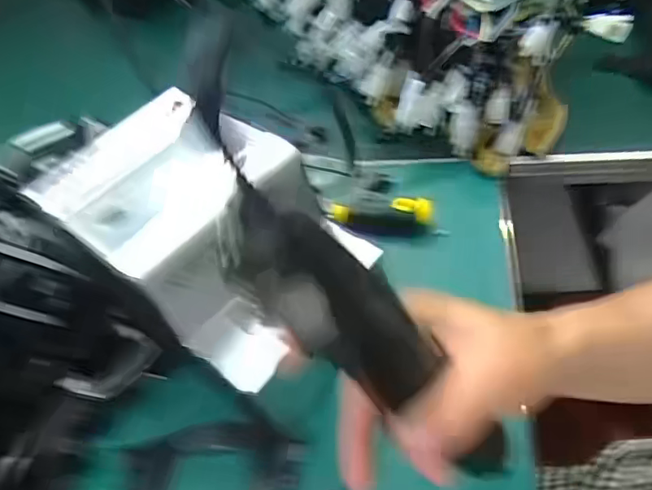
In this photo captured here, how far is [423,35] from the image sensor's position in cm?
49.5

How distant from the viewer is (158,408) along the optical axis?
41.9 centimetres

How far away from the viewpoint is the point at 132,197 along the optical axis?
0.342 metres

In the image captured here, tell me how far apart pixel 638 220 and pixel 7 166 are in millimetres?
1032

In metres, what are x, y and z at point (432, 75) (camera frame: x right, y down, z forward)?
(0.095, -0.152, 0.471)

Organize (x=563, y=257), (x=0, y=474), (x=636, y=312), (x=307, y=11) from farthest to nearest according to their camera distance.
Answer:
(x=563, y=257) → (x=307, y=11) → (x=0, y=474) → (x=636, y=312)

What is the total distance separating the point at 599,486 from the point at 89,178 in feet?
1.600

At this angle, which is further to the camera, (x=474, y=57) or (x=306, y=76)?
(x=306, y=76)

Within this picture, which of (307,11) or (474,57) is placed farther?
(307,11)

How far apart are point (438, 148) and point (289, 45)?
251 millimetres

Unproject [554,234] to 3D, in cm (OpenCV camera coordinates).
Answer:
(39.3, -1.8, 89.1)

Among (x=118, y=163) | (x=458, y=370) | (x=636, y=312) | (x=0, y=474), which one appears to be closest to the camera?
(x=458, y=370)

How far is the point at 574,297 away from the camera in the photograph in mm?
1048

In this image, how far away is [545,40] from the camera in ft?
1.401

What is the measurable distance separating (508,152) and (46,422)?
42.5cm

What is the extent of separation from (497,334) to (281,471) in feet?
0.607

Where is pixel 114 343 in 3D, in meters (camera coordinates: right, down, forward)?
(-0.153, 0.072, 0.429)

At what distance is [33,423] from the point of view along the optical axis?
0.388 m

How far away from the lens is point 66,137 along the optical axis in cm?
61.7

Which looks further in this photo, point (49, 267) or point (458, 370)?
point (49, 267)

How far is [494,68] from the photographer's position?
0.504 meters

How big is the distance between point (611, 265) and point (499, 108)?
2.611 ft

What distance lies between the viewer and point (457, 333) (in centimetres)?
23.9
